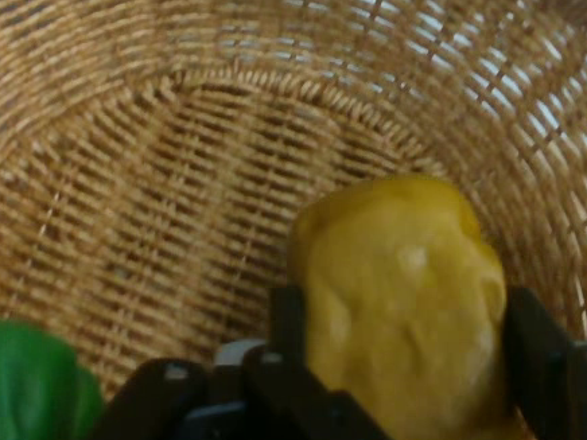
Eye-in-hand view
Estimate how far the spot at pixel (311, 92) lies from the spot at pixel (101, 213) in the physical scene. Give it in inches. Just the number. 3.1
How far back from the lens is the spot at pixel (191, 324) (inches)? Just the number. 9.7
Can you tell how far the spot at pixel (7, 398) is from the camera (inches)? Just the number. 7.1
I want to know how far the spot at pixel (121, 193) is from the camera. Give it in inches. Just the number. 10.3
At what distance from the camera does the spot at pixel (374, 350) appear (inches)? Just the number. 6.5
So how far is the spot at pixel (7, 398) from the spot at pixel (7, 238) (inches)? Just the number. 3.4
